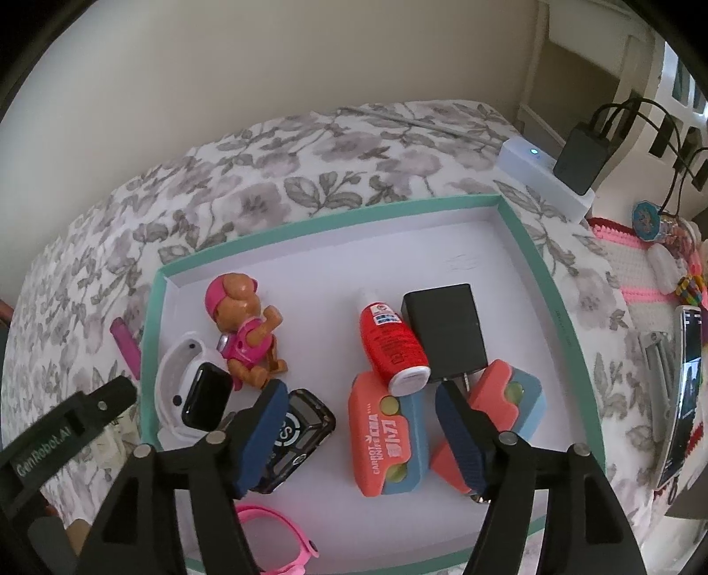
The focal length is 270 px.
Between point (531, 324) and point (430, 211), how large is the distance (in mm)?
113

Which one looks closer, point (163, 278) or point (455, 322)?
point (455, 322)

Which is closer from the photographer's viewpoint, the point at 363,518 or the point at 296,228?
the point at 363,518

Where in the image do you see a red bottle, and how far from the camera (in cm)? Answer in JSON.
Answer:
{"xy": [391, 343], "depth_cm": 13.0}

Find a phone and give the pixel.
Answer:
[683,393]

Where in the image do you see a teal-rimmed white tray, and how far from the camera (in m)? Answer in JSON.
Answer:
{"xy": [537, 261], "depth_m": 0.162}

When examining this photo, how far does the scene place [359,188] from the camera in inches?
9.08

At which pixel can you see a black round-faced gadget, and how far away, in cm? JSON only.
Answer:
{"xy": [294, 438], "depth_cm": 12.5}

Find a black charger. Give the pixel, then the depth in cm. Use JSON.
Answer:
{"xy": [444, 329], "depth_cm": 14.3}

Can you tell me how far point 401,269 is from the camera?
0.633ft

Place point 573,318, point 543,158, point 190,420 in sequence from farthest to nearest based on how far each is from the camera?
point 543,158, point 573,318, point 190,420

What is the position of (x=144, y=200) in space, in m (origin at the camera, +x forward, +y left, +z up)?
(0.281, 0.316, 0.163)

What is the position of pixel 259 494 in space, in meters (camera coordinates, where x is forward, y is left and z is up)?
(0.137, 0.064, -0.117)

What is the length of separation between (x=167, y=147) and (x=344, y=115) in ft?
1.037

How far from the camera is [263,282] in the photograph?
19.8 cm

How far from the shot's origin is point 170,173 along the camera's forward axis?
299 millimetres

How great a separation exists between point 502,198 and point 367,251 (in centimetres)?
11.8

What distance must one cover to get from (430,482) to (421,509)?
19 mm

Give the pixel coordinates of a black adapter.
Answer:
[582, 160]

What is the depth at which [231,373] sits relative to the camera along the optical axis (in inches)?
5.94

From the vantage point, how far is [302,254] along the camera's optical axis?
20.4 centimetres

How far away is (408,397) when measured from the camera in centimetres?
13.7

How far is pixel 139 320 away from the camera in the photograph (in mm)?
200
